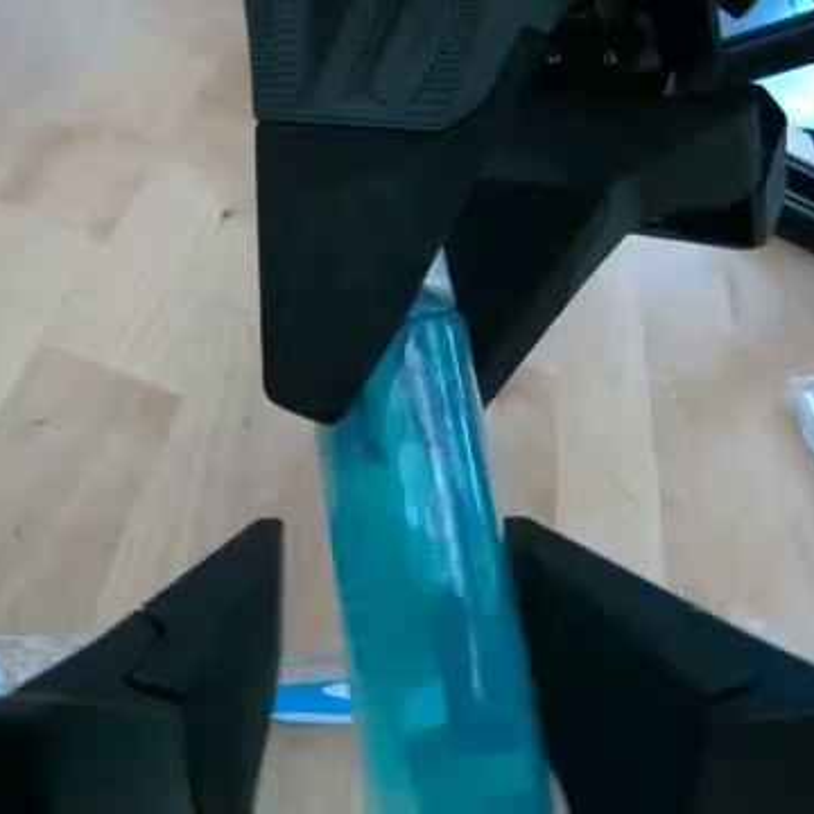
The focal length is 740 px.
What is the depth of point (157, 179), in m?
0.290
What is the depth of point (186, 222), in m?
0.283
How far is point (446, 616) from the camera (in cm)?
8.3
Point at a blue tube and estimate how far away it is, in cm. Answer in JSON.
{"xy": [421, 573], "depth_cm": 8.5}
